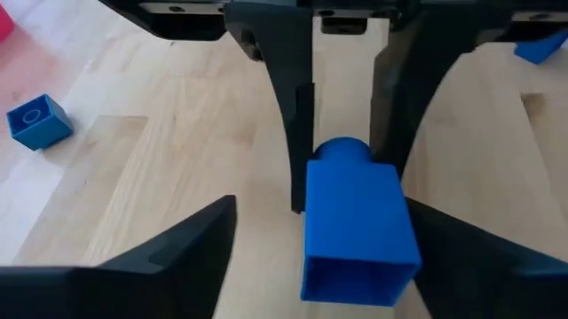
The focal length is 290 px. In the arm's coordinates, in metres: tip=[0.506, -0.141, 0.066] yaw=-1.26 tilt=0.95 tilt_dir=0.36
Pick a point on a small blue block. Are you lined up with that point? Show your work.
Small blue block: pixel (361, 258)
Where the gripper would land if lowered straight down: (312, 259)
Gap right in the picture: about 0.011 m
Gap up in the picture: about -0.025 m
Picture right, in the arm's axes = (cos(yaw), sin(yaw)) = (cos(-1.26), sin(-1.26)) = (0.306, -0.952)
Picture up, in the arm's axes = (-sin(yaw), cos(yaw)) = (0.952, 0.306)
Move = gap right * picture right + gap up * picture up = 0.011 * (0.306, -0.952) + (-0.025) * (0.952, 0.306) = (-0.020, -0.018) m
New position = tip + move = (0.506, -0.141) + (-0.020, -0.018) = (0.486, -0.159) m
Distance to move = sqrt((-0.020)^2 + (-0.018)^2) = 0.027 m
Lined up (within 0.02 m)? 0.027 >= 0.02, so no
